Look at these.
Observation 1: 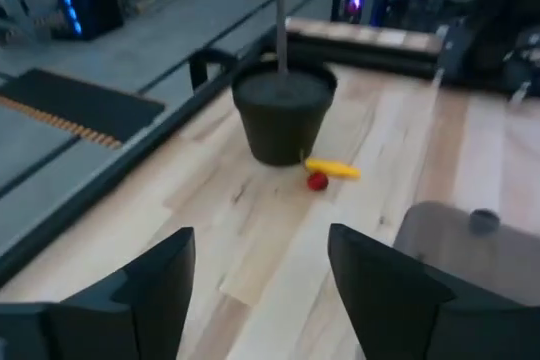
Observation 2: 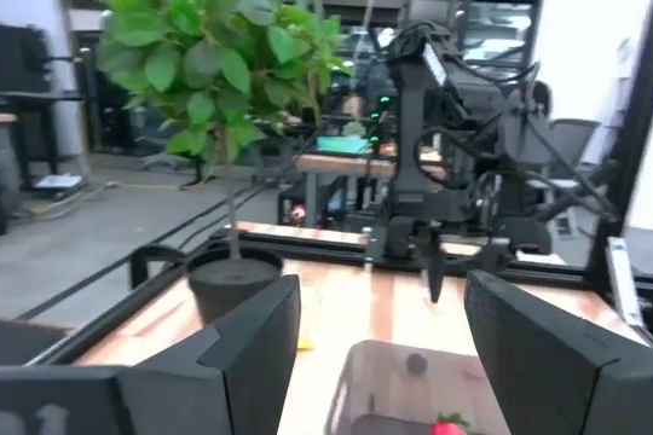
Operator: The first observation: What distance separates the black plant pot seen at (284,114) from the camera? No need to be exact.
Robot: 34 centimeters.
